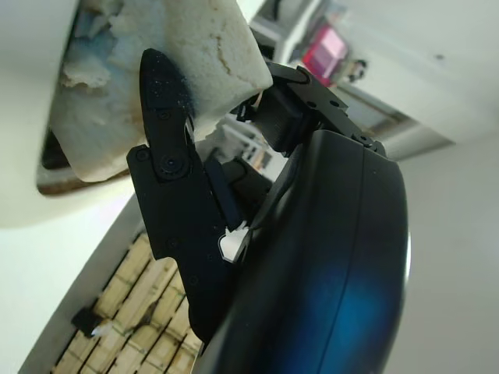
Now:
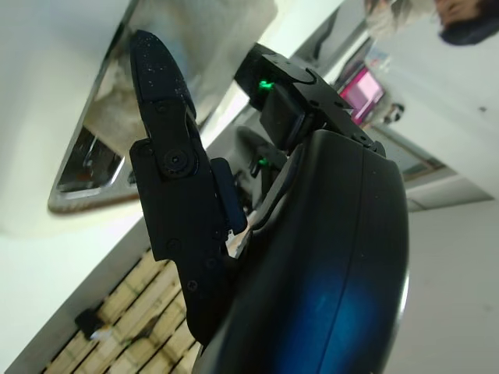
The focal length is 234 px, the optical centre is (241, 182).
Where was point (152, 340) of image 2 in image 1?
[154, 326]
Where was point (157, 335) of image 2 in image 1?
[157, 320]
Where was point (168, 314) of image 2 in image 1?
[166, 298]
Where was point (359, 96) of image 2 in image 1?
[325, 55]
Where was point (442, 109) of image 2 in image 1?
[403, 62]
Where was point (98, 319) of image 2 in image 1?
[96, 315]
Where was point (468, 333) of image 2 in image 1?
[442, 267]
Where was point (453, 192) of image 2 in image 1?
[417, 141]
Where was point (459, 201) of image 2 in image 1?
[423, 149]
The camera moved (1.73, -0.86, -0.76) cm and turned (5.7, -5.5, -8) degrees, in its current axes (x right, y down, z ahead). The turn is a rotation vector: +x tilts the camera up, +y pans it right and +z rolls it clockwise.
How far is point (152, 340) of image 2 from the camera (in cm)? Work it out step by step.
Same point in image 1: (154, 326)
Lens distortion: small
Corrected for the turn = (154, 326) rotated by (-5.7, 5.5, 8) degrees = (153, 341)
Parallax in x = 153 - 152 = 1 px, too small to triangulate
Depth: about 282.1 cm
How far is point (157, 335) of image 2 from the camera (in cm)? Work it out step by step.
Same point in image 1: (157, 320)
Lens distortion: small
Corrected for the turn = (157, 320) rotated by (-5.7, 5.5, 8) degrees = (157, 336)
Parallax in y = 336 - 335 = 1 px, too small to triangulate
Depth: about 283.9 cm
